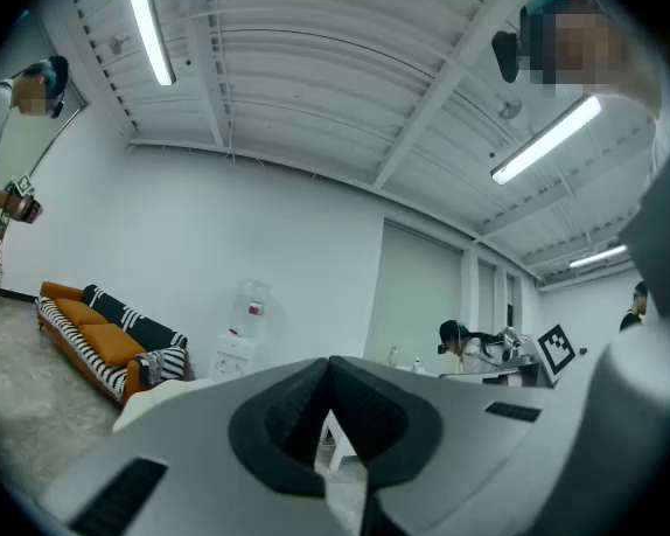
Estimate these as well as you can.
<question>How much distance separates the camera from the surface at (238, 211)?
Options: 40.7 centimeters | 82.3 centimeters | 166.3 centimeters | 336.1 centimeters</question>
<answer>166.3 centimeters</answer>
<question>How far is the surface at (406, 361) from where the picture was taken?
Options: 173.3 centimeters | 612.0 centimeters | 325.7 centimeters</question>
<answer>173.3 centimeters</answer>
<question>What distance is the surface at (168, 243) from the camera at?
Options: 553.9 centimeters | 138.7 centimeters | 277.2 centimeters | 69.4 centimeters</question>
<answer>138.7 centimeters</answer>
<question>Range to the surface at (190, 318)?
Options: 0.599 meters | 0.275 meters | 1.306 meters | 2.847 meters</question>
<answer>1.306 meters</answer>
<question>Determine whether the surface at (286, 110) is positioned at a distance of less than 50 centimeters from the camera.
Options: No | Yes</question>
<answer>No</answer>
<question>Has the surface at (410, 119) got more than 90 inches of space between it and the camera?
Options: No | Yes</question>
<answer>No</answer>
